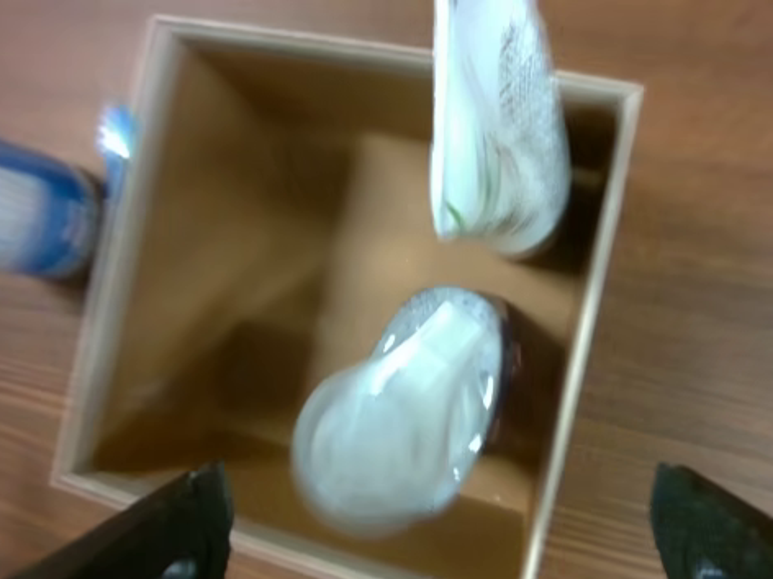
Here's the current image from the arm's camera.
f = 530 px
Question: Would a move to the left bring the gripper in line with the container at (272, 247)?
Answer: Yes.

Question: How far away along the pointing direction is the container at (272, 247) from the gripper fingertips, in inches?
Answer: 8.8 inches.

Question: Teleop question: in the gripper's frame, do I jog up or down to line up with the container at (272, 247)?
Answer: Down.

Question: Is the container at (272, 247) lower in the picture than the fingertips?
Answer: No.

